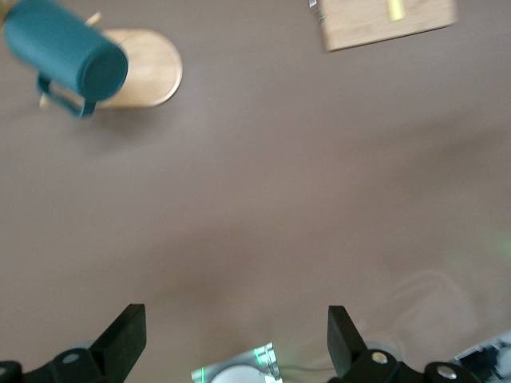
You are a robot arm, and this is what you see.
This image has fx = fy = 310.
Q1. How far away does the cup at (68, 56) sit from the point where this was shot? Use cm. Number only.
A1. 33.9

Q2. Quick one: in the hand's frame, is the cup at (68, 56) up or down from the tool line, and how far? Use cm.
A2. up: 19.9

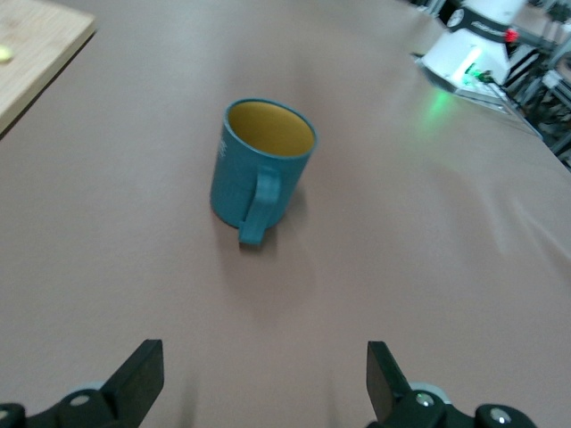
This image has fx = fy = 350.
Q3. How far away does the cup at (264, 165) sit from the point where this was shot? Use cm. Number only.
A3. 26.7

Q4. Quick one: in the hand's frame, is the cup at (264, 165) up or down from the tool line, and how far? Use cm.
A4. up: 9.3

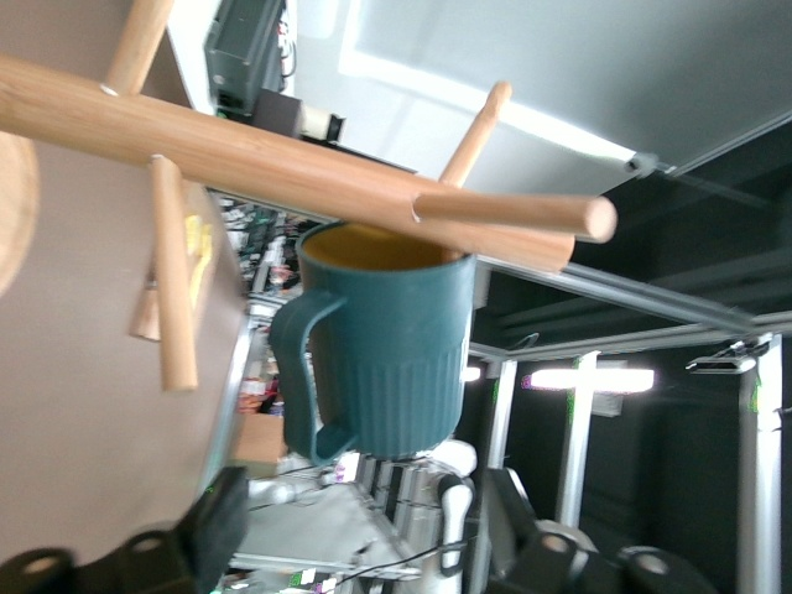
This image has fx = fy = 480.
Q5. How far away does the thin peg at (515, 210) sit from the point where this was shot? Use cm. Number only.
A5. 13.3

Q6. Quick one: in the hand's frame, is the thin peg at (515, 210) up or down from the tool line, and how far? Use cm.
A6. up: 9.0

